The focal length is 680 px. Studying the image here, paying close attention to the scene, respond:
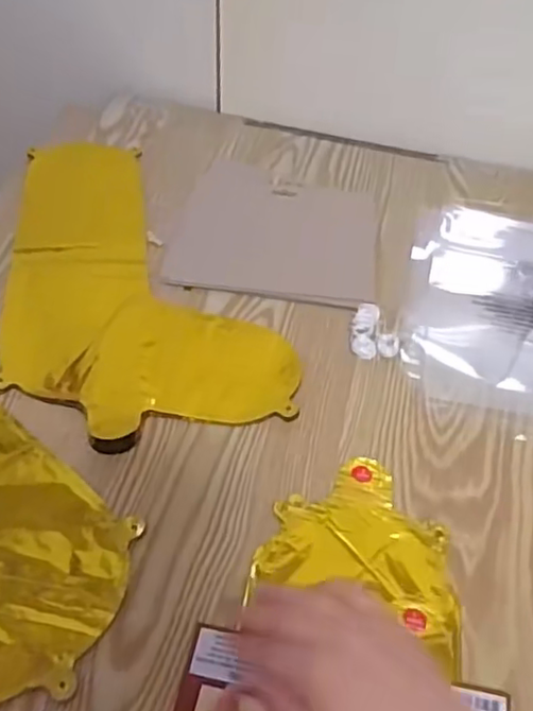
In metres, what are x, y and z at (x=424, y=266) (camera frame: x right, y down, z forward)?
(0.155, -0.087, 0.669)

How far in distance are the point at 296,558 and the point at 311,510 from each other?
3.7 centimetres

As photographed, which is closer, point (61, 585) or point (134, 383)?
point (61, 585)

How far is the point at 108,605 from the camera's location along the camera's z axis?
0.43 meters

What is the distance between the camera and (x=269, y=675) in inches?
14.24

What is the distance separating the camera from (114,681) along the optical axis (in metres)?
0.40

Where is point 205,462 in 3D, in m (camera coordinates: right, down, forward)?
(-0.046, 0.081, 0.512)

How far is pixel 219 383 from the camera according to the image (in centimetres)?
55.5

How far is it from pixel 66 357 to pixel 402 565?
12.28 inches

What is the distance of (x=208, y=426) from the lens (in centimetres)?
53.1

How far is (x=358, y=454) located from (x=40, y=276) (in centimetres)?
33.5

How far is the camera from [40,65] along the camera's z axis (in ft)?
3.35

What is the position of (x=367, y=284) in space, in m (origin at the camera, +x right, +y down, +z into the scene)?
(0.098, -0.068, 0.655)

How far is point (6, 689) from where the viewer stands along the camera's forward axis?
1.297 ft

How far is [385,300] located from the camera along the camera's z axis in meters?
0.64

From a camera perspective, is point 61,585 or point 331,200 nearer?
point 61,585

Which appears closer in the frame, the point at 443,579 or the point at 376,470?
the point at 443,579

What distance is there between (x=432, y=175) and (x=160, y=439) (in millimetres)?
466

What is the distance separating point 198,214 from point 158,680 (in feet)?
1.49

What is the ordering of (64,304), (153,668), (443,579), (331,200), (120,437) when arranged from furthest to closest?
1. (331,200)
2. (64,304)
3. (120,437)
4. (443,579)
5. (153,668)

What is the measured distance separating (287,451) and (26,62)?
2.631 feet

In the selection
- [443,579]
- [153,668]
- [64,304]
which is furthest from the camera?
[64,304]

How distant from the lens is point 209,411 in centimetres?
53.7
